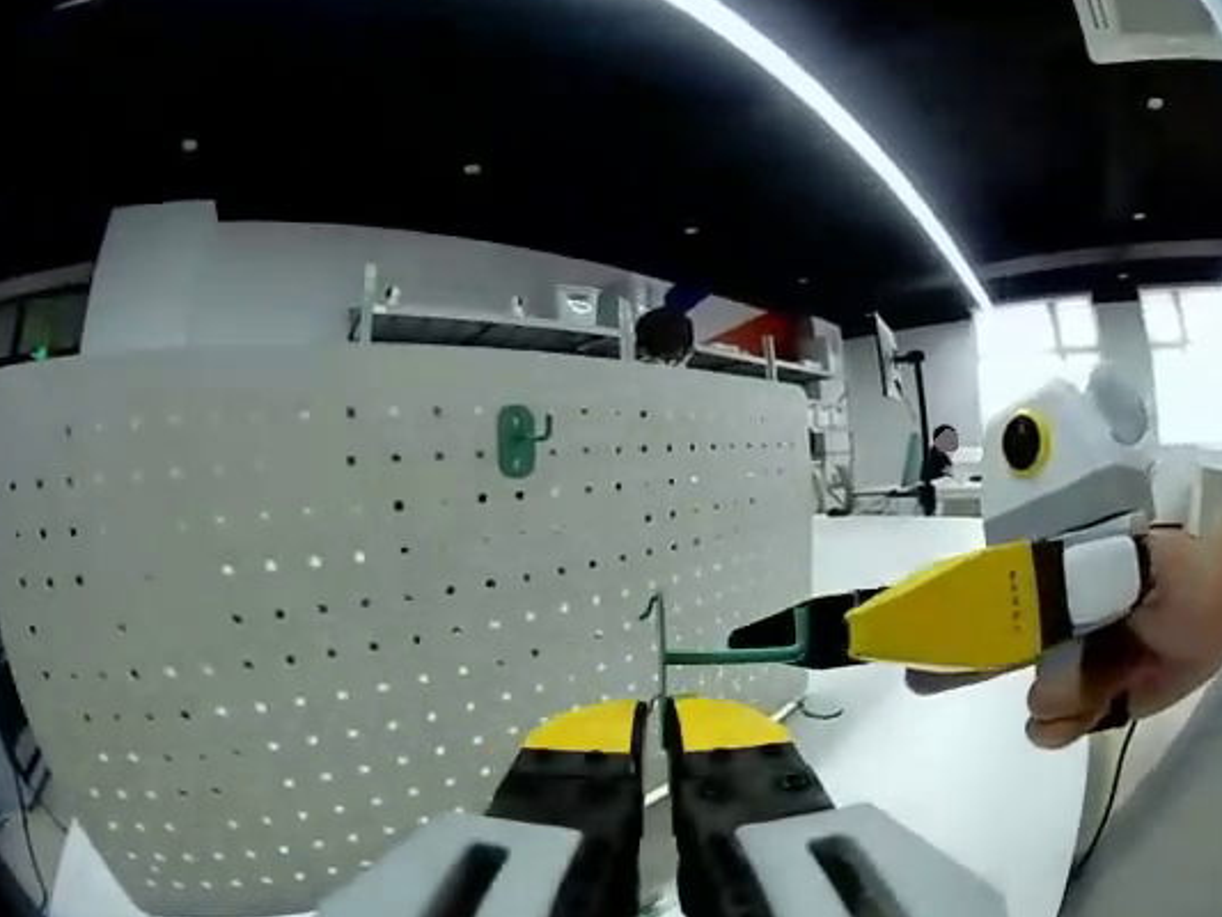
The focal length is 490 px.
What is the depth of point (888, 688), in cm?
50.8
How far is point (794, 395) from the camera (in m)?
0.505
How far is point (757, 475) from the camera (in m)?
0.454
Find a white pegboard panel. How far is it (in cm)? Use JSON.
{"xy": [397, 622], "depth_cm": 23.7}
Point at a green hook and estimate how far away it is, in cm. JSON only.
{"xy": [517, 441], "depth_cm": 29.1}
